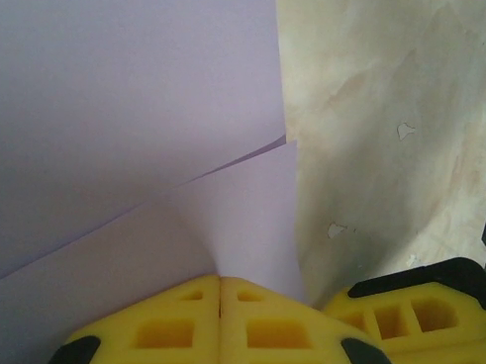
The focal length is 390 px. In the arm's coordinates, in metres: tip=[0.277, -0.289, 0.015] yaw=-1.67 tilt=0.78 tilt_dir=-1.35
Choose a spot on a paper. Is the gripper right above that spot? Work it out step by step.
Paper: pixel (226, 223)
Going straight down, the gripper lands at: (213, 293)
Gap right in the picture ≈ 0.003 m
Gap up in the picture ≈ 0.017 m
Picture right, in the arm's axes = (cos(yaw), sin(yaw)) = (cos(-1.67), sin(-1.67)) = (-0.099, -0.995)
Picture up, in the arm's axes = (-sin(yaw), cos(yaw)) = (0.995, -0.099)
Move = gap right × picture right + gap up × picture up = 0.003 × (-0.099, -0.995) + 0.017 × (0.995, -0.099) = (0.017, -0.005) m
Goal = tip + move = (0.277, -0.289) + (0.017, -0.005) = (0.294, -0.294) m
Length of the move = √(0.017² + (-0.005)²) = 0.018 m
Lined up (within 0.02 m)? 0.018 < 0.02, so yes
